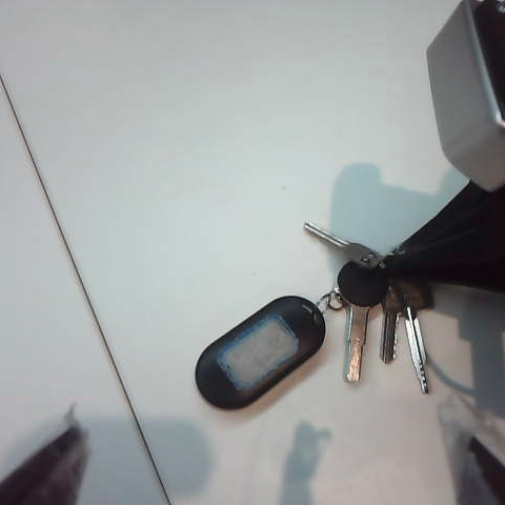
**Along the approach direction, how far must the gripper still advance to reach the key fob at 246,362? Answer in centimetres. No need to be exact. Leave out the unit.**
11

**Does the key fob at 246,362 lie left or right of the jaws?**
left

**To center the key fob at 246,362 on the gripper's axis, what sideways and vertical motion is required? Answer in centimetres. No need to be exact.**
left by 2, then down by 7

